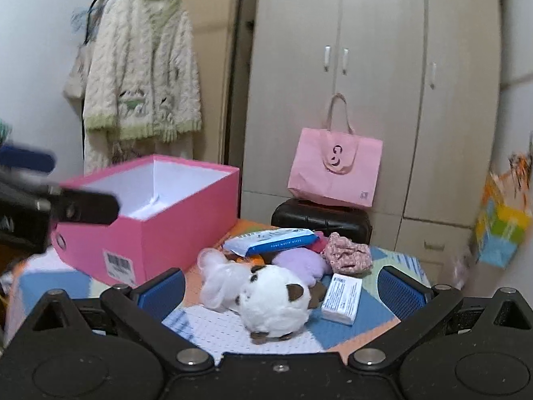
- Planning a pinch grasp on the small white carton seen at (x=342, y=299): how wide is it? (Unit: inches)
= 1.7
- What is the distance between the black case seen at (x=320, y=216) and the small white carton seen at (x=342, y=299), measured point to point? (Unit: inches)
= 28.5
